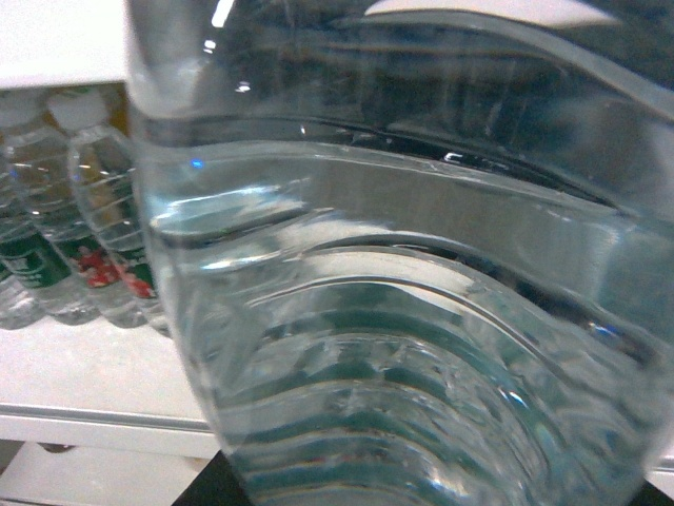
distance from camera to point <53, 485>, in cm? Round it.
The camera is 60 cm from point <53, 485>.
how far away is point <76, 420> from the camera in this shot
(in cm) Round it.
I'd estimate 36 cm.
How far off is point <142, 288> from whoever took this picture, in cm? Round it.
35 cm from the camera.
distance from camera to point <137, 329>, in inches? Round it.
Approximately 17 in.
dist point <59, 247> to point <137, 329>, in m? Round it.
I'd say 0.11 m.
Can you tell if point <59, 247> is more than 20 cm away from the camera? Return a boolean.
true
